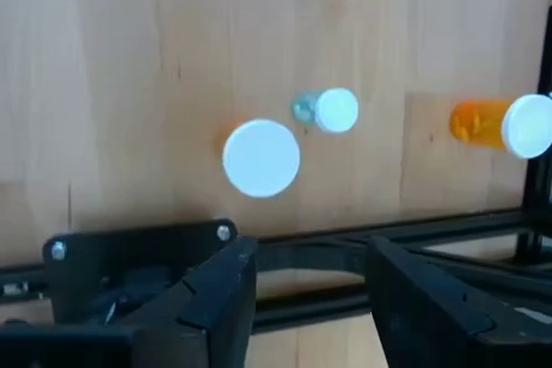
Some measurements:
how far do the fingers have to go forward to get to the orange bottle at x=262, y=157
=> Roughly 11.6 cm.
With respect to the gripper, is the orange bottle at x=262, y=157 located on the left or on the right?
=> Left.
